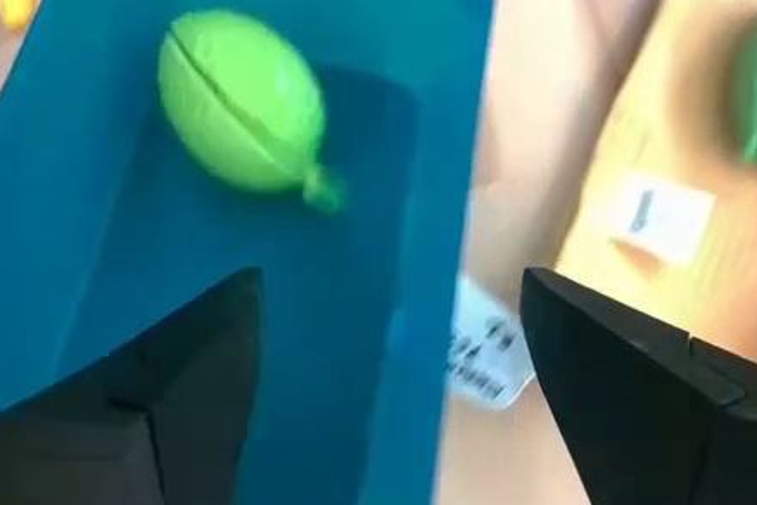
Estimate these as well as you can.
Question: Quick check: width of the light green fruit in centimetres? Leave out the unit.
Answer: 5.0

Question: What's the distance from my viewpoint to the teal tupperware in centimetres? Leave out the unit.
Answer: 18.1

